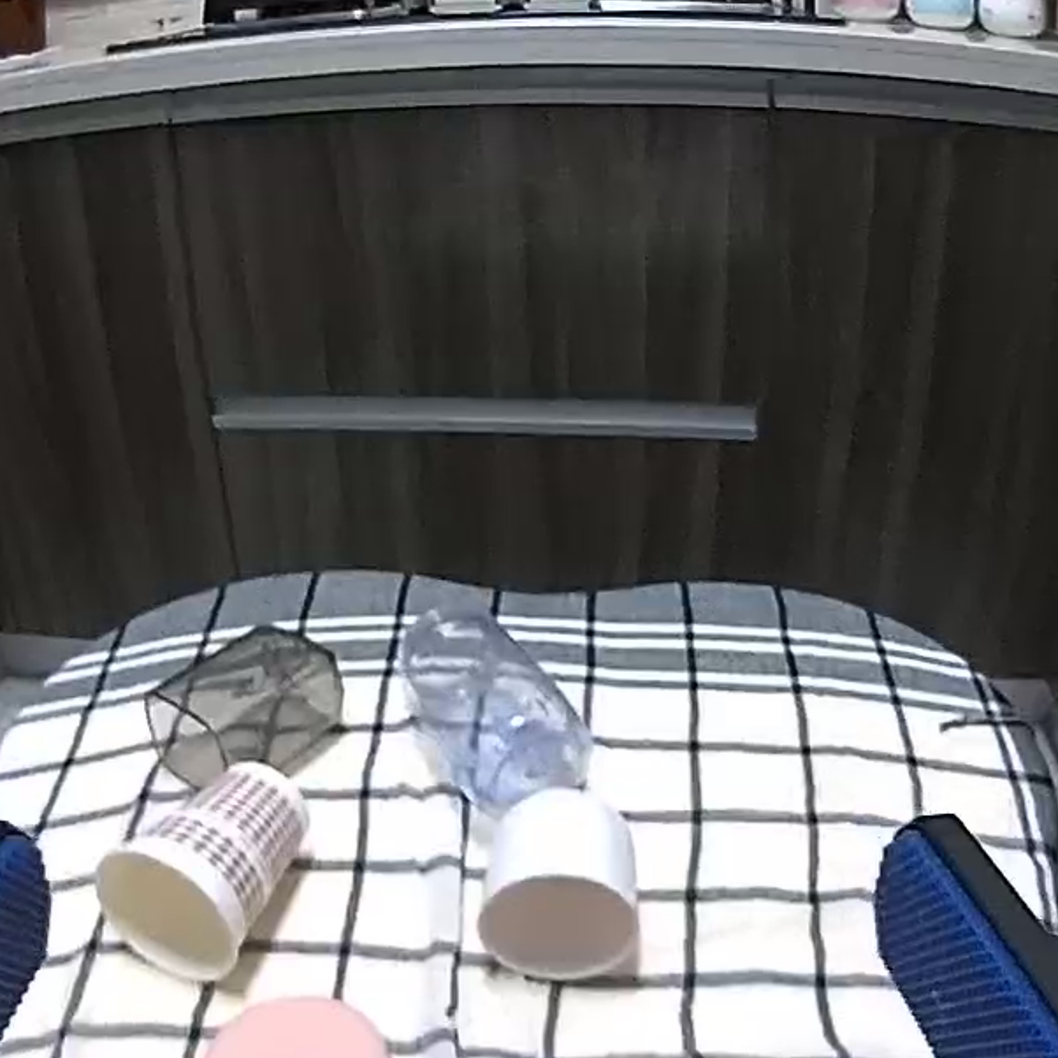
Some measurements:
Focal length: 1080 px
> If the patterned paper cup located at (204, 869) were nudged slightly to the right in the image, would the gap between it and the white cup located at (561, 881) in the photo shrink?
yes
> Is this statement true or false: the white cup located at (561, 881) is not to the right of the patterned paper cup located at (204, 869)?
false
